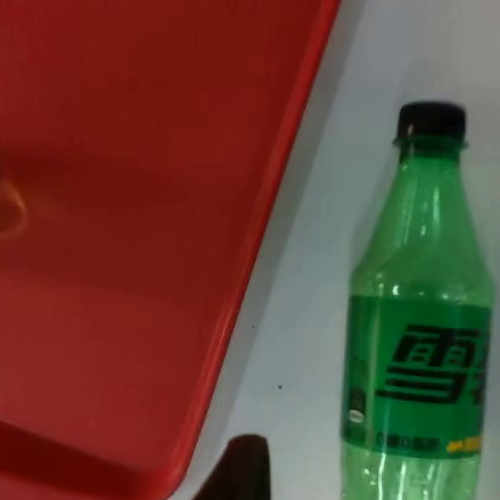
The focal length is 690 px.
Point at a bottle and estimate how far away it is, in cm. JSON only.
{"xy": [420, 302], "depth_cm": 25.9}
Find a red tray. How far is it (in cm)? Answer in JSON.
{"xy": [137, 120], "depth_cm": 33.0}
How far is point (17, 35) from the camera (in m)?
0.339
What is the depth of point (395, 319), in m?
0.263
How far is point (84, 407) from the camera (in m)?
0.333
